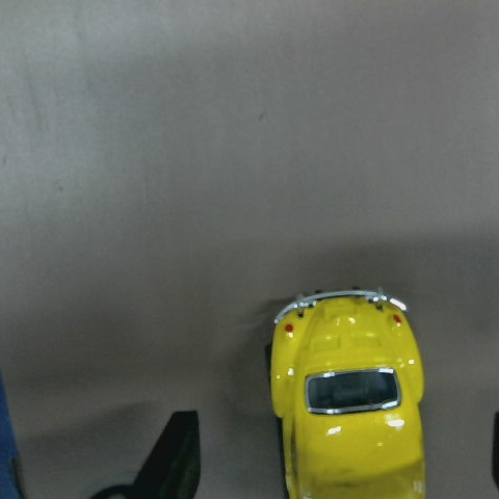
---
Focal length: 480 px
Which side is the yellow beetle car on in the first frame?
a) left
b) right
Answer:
b) right
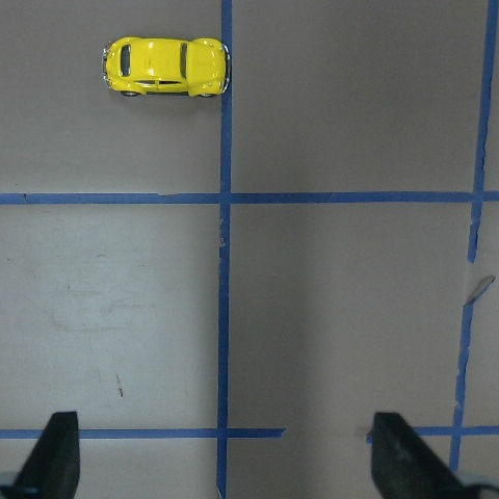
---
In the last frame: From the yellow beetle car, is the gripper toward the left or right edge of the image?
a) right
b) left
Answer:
a) right
